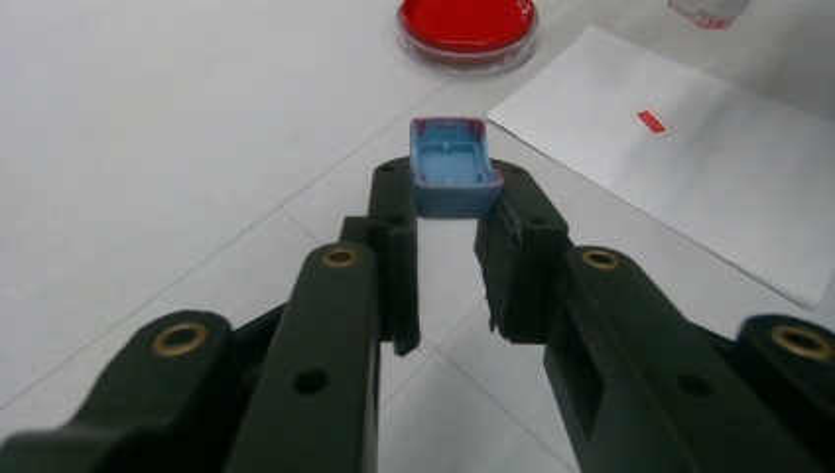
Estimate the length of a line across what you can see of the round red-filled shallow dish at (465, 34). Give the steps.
True size ≈ 7.1 cm
Edges: (402, 34), (532, 34)
Apparent size = 532 - 402 = 130 px
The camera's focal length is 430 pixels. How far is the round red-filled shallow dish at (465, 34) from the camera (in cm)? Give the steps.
Depth = focal length * true size / apparent size = 430 * 7.1 / 130 = 23.5 cm
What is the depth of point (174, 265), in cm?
17.0
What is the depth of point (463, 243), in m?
0.172
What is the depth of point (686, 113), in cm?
21.1
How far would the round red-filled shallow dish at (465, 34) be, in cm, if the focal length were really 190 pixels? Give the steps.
Depth = focal length * true size / apparent size = 190 * 7.1 / 130 = 10.4 cm
